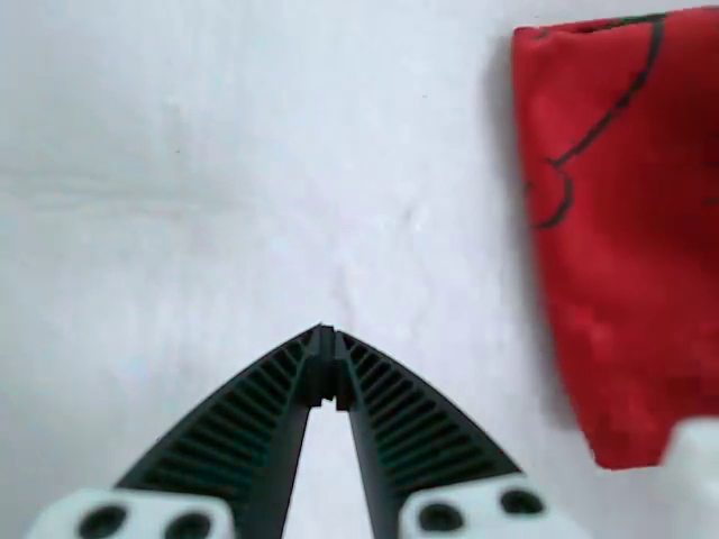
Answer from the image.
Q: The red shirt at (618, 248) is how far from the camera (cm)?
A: 17.6
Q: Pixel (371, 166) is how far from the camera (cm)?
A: 18.1
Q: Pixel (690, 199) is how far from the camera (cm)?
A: 17.1
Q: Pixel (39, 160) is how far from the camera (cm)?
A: 18.1
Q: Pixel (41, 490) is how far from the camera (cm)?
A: 19.6
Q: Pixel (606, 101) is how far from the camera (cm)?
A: 16.9
